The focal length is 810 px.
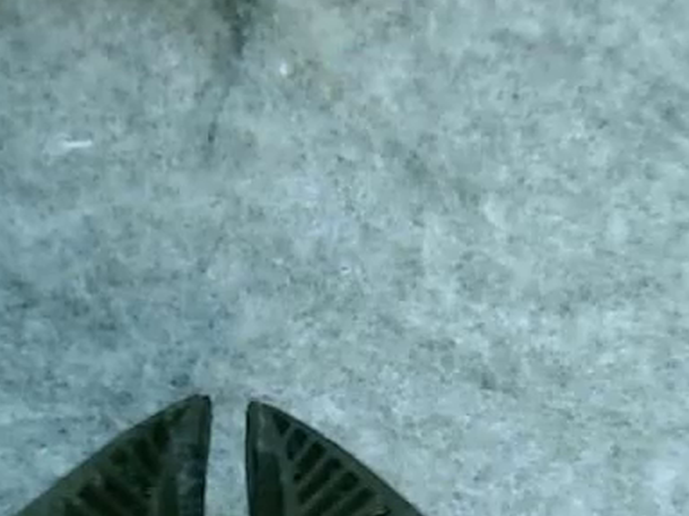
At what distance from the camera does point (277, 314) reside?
13.6 centimetres

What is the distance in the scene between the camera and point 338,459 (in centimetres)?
10.8

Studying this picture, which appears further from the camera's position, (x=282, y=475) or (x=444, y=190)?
(x=444, y=190)

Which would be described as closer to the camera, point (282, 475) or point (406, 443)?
point (282, 475)

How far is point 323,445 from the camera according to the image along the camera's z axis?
111mm

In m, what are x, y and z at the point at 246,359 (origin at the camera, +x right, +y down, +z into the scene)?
(-0.016, 0.017, 0.135)

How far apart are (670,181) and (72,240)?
10.5cm

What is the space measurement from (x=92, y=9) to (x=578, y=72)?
8.7 cm

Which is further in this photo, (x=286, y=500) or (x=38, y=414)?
(x=38, y=414)

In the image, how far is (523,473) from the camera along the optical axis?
0.457 feet

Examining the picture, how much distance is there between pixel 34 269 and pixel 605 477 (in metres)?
0.103

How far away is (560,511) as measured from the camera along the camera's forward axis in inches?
5.48

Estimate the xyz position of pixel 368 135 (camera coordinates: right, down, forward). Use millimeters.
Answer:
(4, -22, 143)

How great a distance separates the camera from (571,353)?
0.469 feet

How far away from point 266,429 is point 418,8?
0.081m

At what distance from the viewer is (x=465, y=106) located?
146mm

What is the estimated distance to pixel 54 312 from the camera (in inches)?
5.16

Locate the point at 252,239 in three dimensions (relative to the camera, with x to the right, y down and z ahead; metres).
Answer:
(-0.016, -0.003, 0.137)

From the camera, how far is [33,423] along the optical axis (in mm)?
128

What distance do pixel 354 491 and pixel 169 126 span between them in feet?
0.233

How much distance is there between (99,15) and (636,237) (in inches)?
4.01
